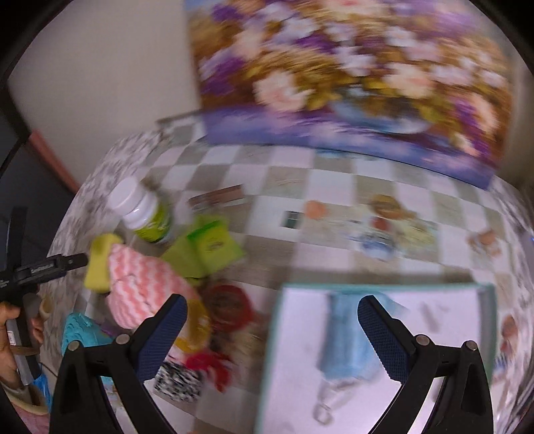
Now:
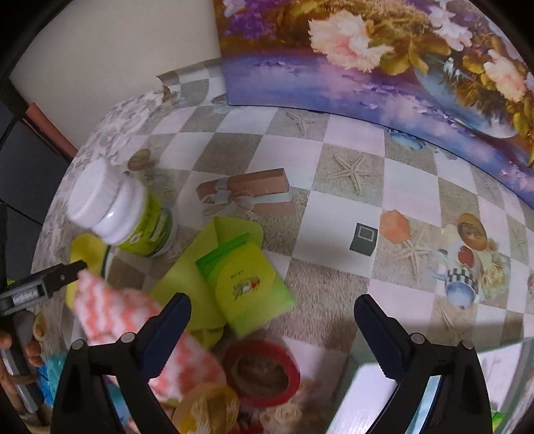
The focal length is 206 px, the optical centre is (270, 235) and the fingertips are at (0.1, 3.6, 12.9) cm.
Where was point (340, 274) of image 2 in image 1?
[276, 241]
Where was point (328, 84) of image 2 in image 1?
[272, 125]
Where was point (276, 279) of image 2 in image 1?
[234, 244]
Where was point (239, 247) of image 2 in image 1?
[213, 227]
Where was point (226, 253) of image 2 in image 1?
[205, 230]
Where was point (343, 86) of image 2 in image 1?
[282, 124]
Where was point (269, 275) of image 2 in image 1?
[230, 241]
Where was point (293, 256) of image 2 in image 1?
[246, 234]
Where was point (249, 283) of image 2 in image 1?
[218, 244]
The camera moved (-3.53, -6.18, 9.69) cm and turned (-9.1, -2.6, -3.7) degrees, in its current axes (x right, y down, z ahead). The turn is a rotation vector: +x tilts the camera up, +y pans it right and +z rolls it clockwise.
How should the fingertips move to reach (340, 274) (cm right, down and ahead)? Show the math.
Same point in image 1: (276, 241)
Lens distortion: small
With the camera's turn undone = (276, 241) rotated by (9.1, 2.6, 3.7) degrees = (286, 209)
Disparity in y = 209 − 274 = -65 px
Pixels from centre = 209 − 235 = -26 px
Depth = (focal length × move down − pixels from centre × move ahead) / disparity = (206 × (-6.18) − (-26) × 9.69) / (-65) = (-1273.08 − (-251.94)) / (-65) = -1021.14 / (-65) = 15.7 cm
Right of the camera ≈ 5.6 cm
Down from the camera ≈ 3.2 cm
From the fingertips = (right, down, depth) − fingertips = (5.6, 3.2, 15.7) − (0.1, 3.6, 12.9) = (5.5, -0.4, 2.8) cm
Would closing now pinch that exact spot? no
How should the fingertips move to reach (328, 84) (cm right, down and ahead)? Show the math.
Same point in image 1: (272, 125)
Lens distortion: too large to triangulate
Depth ≈ 17.7 cm
Right of the camera ≈ 6.4 cm
Down from the camera ≈ -16.7 cm
From the fingertips = (right, down, depth) − fingertips = (6.4, -16.7, 17.7) − (0.1, 3.6, 12.9) = (6.3, -20.3, 4.8) cm
Would closing now pinch that exact spot? no
